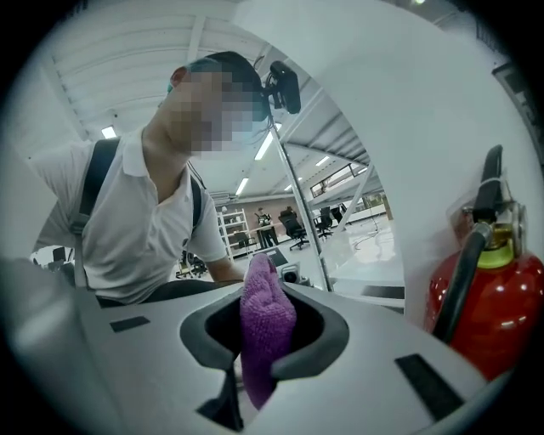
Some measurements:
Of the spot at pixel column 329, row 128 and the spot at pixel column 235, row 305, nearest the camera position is the spot at pixel column 235, row 305.
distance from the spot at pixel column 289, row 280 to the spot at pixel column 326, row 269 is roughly 0.531 metres
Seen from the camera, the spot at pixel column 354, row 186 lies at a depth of 0.454 metres.
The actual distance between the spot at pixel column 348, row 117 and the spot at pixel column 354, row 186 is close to 0.354 metres.
